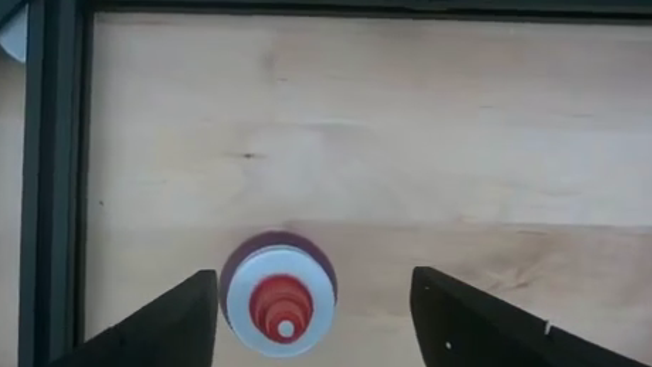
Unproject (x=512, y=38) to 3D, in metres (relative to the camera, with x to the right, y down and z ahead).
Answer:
(0.087, -0.068, 0.231)

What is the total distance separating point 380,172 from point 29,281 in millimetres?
163

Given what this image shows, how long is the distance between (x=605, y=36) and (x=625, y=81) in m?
0.02

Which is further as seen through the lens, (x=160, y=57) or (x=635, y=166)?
(x=635, y=166)

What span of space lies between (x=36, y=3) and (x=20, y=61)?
26mm

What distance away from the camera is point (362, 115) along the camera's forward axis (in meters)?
0.22

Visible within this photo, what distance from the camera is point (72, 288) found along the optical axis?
0.19 metres

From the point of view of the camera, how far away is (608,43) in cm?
23.6

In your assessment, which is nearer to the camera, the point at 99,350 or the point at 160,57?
the point at 99,350

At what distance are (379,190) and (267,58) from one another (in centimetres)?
8.1

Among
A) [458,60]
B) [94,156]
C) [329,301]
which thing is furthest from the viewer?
[458,60]

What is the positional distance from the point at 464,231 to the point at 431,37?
0.304 ft

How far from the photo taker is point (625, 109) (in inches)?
9.23

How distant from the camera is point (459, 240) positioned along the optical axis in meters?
0.22

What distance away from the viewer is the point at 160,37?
0.695 ft

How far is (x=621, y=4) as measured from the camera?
22.6 centimetres

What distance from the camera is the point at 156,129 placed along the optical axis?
20.8 centimetres

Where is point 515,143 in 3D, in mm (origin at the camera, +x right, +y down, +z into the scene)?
(88, -18, 227)

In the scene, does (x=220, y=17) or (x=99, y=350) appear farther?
(x=220, y=17)

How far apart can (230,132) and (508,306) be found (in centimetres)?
15.5

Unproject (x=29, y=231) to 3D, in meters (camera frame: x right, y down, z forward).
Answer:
(-0.128, 0.020, 0.183)

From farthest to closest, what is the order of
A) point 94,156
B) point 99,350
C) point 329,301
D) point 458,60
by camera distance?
point 458,60, point 94,156, point 329,301, point 99,350

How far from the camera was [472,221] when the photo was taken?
0.22 meters
